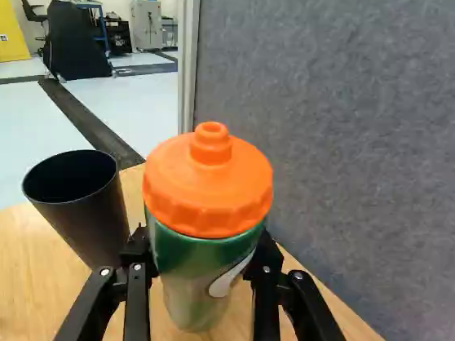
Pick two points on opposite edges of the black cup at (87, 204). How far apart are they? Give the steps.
Physical size ≈ 8.7 cm
Opposite edges: (58, 232), (118, 177)
Apparent size = √((118 - 58)² + (232 - 177)²) = 81 px
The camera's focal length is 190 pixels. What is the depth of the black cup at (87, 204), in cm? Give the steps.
Distance = focal length × physical size / apparent size = 190 × 8.7 / 81 = 20.4 cm
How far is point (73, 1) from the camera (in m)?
3.849
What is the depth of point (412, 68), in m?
0.171
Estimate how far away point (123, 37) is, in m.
4.589
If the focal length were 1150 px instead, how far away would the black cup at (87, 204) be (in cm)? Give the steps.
Distance = focal length × physical size / apparent size = 1150 × 8.7 / 81 = 123.5 cm
